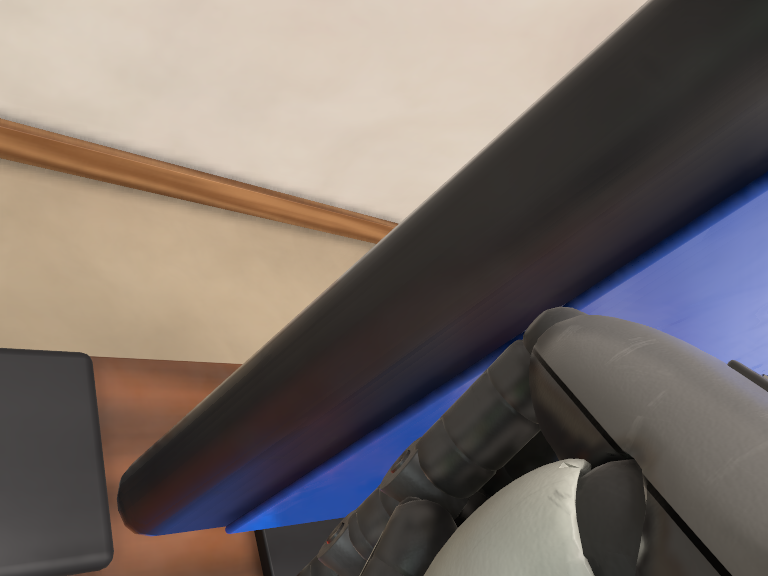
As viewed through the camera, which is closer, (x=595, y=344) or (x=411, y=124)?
(x=595, y=344)

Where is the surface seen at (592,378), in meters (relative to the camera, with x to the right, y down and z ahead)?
(0.027, 0.012, 0.090)

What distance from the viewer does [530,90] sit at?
1784mm

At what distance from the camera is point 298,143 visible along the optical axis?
169.2cm

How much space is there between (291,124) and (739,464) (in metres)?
1.64

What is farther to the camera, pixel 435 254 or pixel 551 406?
pixel 435 254

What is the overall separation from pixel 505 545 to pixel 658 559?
17 mm

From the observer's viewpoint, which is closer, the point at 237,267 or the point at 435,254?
the point at 435,254

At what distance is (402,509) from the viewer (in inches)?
4.64

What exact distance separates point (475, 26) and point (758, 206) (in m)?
1.49

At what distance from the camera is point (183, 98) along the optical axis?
1.46 metres

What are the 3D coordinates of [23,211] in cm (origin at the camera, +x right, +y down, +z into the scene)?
(-73.2, -15.5, 139.0)

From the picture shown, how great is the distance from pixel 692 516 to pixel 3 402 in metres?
0.42

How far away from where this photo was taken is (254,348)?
1595 mm

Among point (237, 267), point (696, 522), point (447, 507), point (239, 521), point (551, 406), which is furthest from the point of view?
point (237, 267)

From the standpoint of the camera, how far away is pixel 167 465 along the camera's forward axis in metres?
0.27

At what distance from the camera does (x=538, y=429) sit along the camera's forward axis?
0.401 ft

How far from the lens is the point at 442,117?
1.77 metres

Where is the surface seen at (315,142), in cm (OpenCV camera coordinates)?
(-17.1, -36.3, 170.7)

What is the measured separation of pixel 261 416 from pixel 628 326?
15.4 centimetres

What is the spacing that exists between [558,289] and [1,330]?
4.169 feet

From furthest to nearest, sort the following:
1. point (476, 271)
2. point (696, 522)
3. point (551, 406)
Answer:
point (476, 271) > point (551, 406) > point (696, 522)

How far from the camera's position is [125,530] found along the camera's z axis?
433 mm
